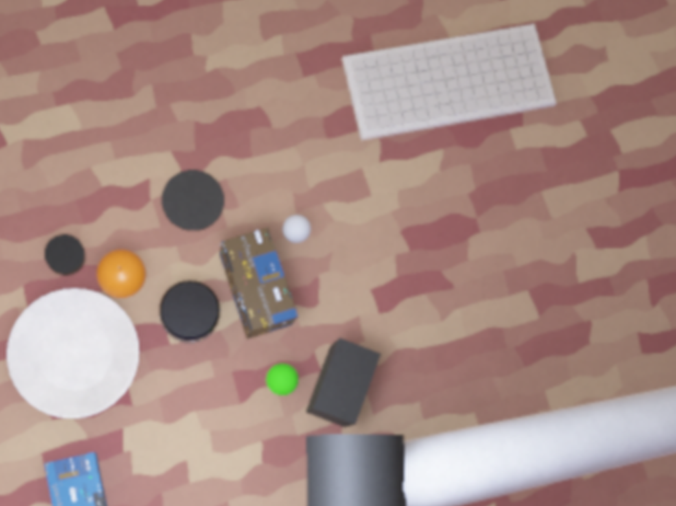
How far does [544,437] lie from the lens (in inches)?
29.69

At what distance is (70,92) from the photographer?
1.29 metres

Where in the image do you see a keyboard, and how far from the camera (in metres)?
(448,81), 1.374 metres

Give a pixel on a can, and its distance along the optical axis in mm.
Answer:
[190,311], 1210 mm

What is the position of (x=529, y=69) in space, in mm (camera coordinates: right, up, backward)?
(284, 274, -1400)

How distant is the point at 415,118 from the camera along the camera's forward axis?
4.445ft

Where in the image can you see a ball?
[282,379]

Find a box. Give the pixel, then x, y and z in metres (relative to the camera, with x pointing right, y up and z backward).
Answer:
(76, 488), at (-0.345, -0.312, -1.132)

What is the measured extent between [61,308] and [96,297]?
0.05m

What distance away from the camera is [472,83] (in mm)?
1379

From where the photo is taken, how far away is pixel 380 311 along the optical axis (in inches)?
50.79

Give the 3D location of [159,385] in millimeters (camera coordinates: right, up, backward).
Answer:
(-248, -184, -1213)

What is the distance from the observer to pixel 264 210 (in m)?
1.30

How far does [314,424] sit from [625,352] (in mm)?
467

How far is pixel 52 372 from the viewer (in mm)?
1189

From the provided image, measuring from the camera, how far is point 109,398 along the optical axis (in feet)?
3.87
